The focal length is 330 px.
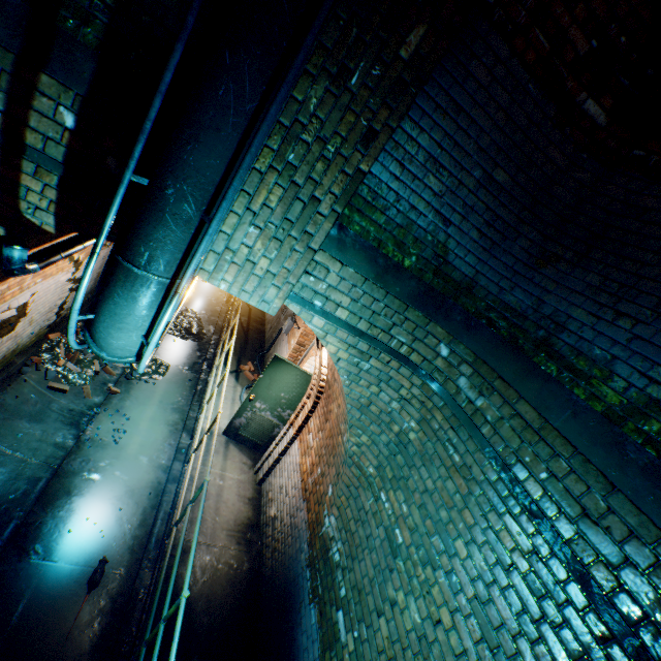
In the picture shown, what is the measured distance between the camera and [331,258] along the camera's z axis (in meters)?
2.90

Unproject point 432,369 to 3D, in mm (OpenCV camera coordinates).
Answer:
(1052, 401, 3418)

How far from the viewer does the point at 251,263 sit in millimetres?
2689

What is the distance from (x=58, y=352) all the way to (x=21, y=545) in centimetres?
343

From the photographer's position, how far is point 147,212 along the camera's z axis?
1.96 m

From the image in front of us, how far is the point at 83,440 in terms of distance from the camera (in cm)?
594

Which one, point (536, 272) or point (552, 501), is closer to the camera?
point (552, 501)

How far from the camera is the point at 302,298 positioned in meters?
3.01

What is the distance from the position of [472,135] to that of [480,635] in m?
3.60

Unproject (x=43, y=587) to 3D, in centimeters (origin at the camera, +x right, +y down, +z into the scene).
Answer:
(-363, 325, 419)

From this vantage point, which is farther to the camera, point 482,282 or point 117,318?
point 482,282

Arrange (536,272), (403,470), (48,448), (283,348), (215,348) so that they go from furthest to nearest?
(215,348)
(283,348)
(48,448)
(403,470)
(536,272)

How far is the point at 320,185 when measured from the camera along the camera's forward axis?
2.50 metres

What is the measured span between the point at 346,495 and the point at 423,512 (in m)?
1.13

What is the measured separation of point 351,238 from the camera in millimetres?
2824

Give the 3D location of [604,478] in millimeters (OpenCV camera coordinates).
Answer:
(1689, 913, 2035)

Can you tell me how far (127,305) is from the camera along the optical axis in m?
2.18

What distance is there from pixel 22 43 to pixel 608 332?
4.20 m

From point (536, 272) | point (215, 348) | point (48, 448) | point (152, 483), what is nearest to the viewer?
point (536, 272)

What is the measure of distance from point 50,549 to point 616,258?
7261mm

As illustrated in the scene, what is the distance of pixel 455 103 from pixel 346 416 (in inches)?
125

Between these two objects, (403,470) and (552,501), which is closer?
(552,501)

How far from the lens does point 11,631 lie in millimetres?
3766
